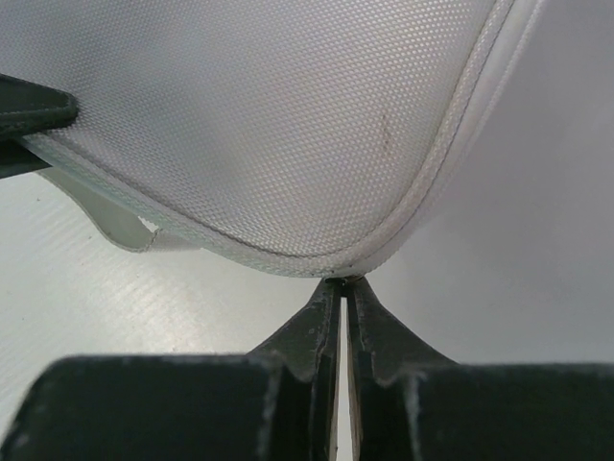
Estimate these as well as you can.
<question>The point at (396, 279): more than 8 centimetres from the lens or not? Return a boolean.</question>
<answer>true</answer>
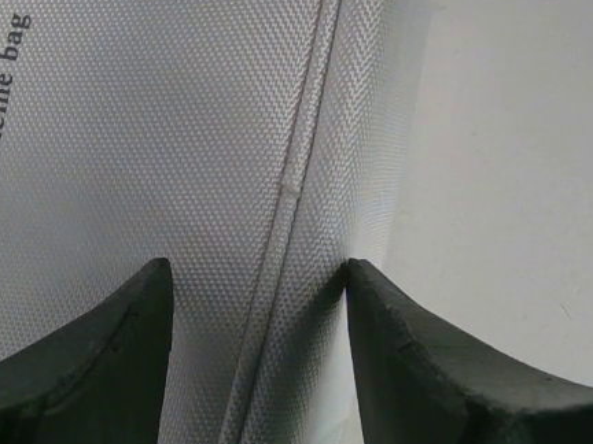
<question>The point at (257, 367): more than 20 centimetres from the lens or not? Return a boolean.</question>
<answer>false</answer>
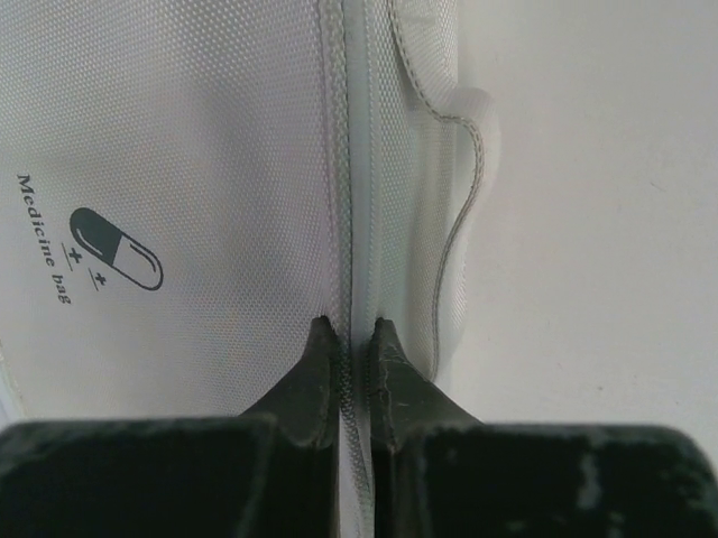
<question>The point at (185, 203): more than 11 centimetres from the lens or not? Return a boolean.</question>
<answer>true</answer>
